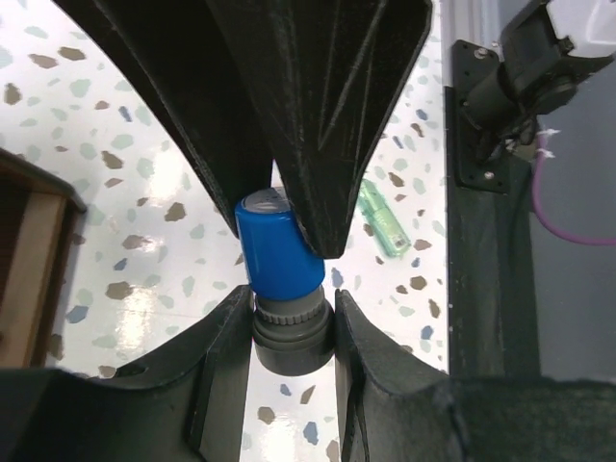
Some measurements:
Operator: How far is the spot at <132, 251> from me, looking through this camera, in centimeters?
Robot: It's 30.6 centimeters away.
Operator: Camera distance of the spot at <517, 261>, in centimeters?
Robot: It's 42.4 centimeters away.
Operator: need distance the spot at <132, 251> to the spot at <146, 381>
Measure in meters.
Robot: Approximately 0.273 meters.
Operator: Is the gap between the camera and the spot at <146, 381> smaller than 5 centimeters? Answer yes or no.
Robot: no
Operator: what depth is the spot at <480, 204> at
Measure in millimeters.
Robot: About 429 millimeters.
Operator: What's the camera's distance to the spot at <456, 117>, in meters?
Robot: The camera is 0.440 meters from the spot at <456, 117>.
